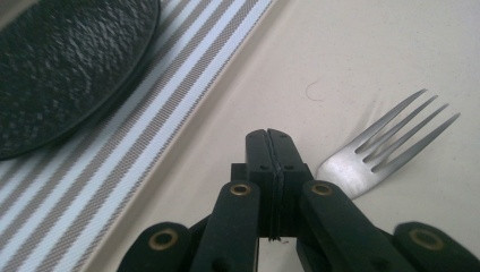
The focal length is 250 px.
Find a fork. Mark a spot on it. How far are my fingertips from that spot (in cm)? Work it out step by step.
Where the fingertips would meet: pixel (261, 151), depth ≈ 11.4 cm
Fork: pixel (357, 168), depth ≈ 12.2 cm
Forward = object depth − fingertip depth = 12.2 − 11.4 = 0.8 cm
Right of the fingertips ≈ 4.9 cm
Down from the fingertips ≈ 0.9 cm
Distance = √(forward² + right² + down²) = √(0.8² + 4.9² + 0.9²) = 5.0 cm
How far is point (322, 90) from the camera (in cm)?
14.7
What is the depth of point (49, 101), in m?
0.201
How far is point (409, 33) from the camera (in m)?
0.150
